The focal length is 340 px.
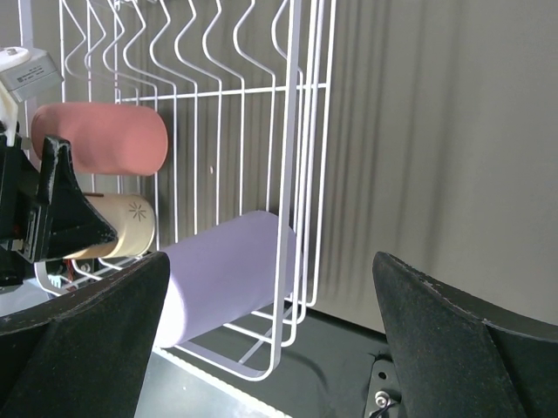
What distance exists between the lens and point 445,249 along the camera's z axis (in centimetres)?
26.4

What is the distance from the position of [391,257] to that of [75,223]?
27.6 centimetres

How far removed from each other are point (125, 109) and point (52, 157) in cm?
10.3

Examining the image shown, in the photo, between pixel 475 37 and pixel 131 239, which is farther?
pixel 131 239

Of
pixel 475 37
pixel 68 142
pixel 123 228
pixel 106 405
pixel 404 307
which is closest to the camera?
pixel 106 405

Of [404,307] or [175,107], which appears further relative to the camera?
[175,107]

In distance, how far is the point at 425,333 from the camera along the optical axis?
9.8 cm

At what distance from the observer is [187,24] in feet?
1.213

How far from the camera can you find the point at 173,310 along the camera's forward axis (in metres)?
0.208

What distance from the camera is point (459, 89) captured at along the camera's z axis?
9.71 inches

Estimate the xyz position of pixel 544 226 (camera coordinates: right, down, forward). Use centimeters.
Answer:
(18.2, 1.0, 23.1)

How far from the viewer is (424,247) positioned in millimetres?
272

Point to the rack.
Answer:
(292, 173)

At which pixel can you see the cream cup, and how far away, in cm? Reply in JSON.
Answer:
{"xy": [122, 225], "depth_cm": 35.6}

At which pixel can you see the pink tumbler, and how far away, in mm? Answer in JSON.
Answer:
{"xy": [100, 139], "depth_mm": 314}

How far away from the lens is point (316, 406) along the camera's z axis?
33.9 centimetres

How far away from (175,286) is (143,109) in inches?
9.01

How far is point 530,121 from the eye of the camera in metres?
0.228

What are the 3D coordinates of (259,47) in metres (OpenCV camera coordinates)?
(-0.019, -0.158, 0.327)

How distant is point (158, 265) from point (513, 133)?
0.244 m

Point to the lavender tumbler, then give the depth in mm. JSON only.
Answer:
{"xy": [227, 274], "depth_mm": 233}
